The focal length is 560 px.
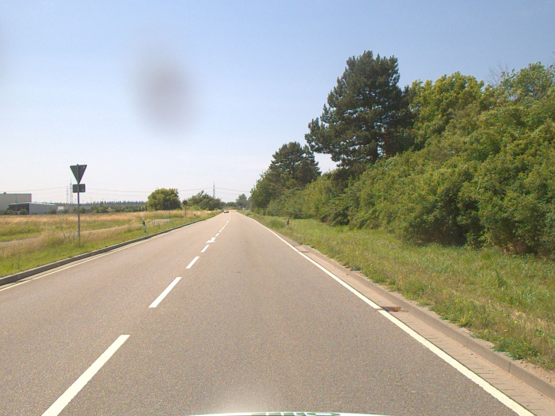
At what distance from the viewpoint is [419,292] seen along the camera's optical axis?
9.29 metres

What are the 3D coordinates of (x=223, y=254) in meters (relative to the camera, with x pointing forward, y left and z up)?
(19.54, 1.88, -1.56)

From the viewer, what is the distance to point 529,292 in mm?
9708

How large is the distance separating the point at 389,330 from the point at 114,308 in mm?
4418

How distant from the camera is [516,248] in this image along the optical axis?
15.3m

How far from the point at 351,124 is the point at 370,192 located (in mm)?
14682

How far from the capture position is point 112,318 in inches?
321

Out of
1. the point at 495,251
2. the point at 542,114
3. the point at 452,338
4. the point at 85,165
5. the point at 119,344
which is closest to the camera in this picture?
the point at 119,344

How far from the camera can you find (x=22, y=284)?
43.0ft

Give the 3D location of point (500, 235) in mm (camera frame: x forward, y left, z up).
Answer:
(16460, -6476, -761)

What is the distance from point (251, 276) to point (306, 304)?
4153 millimetres

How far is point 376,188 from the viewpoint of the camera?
110 feet

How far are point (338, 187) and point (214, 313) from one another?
35230 millimetres

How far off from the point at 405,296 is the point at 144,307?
4.31 meters

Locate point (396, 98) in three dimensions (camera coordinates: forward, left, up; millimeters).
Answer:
(43303, -9139, 8071)

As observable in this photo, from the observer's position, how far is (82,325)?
7705 mm

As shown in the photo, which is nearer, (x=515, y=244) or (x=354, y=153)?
(x=515, y=244)

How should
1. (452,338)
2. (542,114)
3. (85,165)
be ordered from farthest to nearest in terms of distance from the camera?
1. (85,165)
2. (542,114)
3. (452,338)

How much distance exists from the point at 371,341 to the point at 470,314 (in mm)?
1393

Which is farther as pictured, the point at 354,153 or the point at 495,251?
the point at 354,153

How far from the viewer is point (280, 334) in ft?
22.8

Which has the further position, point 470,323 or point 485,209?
point 485,209

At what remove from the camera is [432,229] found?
2087cm
